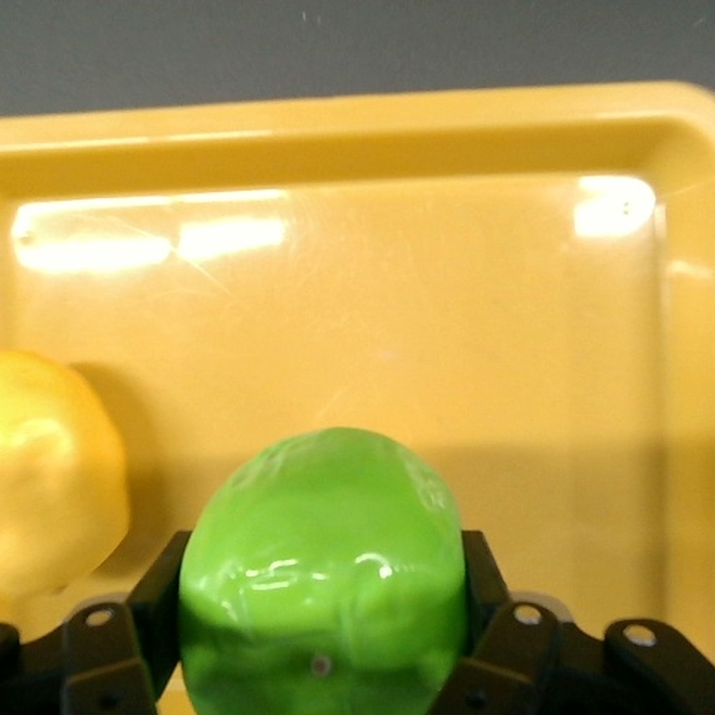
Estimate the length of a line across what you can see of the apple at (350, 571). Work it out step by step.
Real span ≈ 6.2 cm
Opposite edges: (180, 571), (465, 571)
Apparent span = 465 - 180 = 285 px
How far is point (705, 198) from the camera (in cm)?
21.2
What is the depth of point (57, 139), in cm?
21.3
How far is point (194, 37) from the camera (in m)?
0.24
